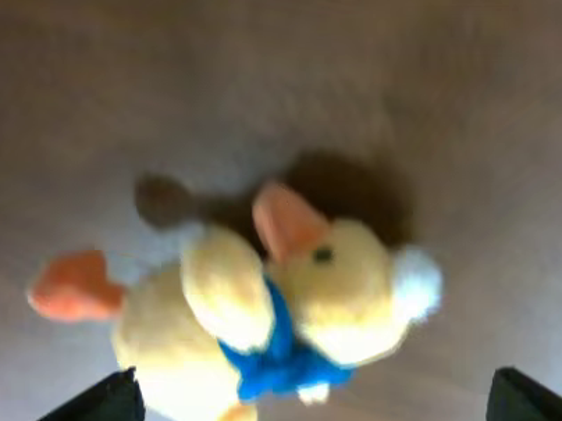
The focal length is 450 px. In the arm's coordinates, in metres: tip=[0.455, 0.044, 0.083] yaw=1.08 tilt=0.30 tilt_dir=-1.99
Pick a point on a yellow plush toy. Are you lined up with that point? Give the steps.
Yellow plush toy: pixel (241, 328)
Spot straight below the gripper: (373, 254)
Error right in the picture ≈ -0.031 m
Error up in the picture ≈ -0.011 m
Picture right, in the arm's axes = (cos(yaw), sin(yaw)) = (cos(1.08), sin(1.08)) = (0.471, 0.882)
Picture up, in the arm's axes = (-sin(yaw), cos(yaw)) = (-0.882, 0.471)
Move = error right × picture right + error up × picture up = -0.031 × (0.471, 0.882) + (-0.011) × (-0.882, 0.471) = (-0.005, -0.033) m
Target = tip + move = (0.455, 0.044) + (-0.005, -0.033) = (0.450, 0.011) m
Length of the move = √((-0.005)² + (-0.033)²) = 0.033 m
Lined up (within 0.02 m)? 0.033 ≥ 0.02, so no
